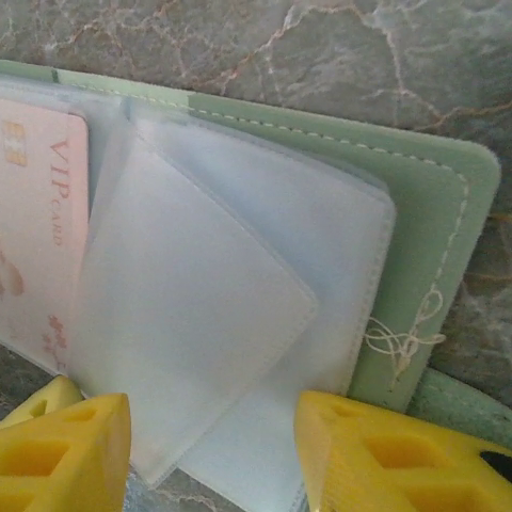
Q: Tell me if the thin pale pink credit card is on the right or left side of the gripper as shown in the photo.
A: left
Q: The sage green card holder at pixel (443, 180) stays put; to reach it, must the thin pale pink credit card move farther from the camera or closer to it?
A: closer
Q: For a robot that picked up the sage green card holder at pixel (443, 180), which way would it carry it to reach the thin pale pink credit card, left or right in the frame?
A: left
